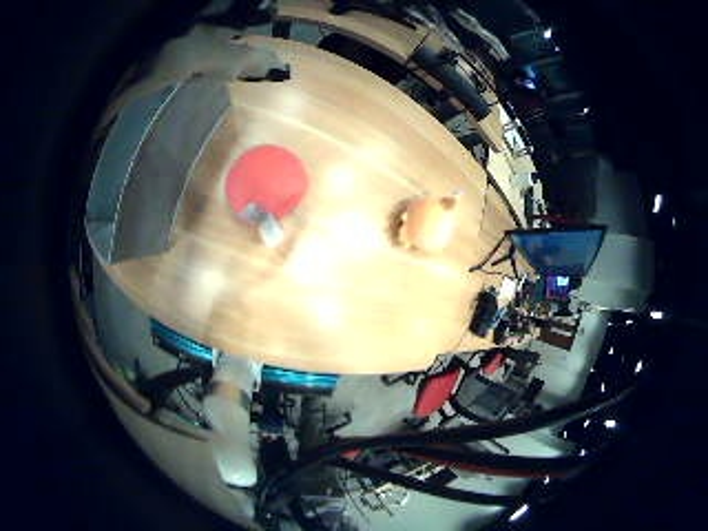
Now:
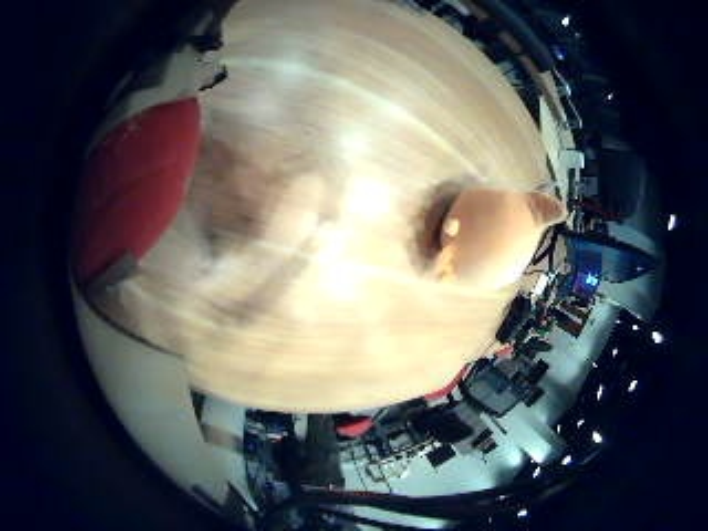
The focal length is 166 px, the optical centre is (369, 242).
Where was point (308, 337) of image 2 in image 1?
[330, 279]
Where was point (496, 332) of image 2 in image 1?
[470, 324]
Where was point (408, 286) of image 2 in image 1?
[386, 253]
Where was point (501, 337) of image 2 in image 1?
[475, 329]
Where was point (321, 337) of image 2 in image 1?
[338, 280]
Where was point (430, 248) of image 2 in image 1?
[397, 233]
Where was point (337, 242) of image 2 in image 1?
[351, 223]
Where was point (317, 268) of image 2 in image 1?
[341, 235]
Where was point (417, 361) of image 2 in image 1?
[398, 320]
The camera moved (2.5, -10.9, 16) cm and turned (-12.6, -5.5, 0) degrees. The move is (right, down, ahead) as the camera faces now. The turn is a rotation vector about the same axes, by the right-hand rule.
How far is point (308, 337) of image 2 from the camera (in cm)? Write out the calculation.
In image 1: (330, 279)
Lens distortion: too large to triangulate
Depth: about 16.9 cm
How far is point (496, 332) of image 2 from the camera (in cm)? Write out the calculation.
In image 1: (470, 324)
Lens distortion: too large to triangulate
Depth: about 46.9 cm
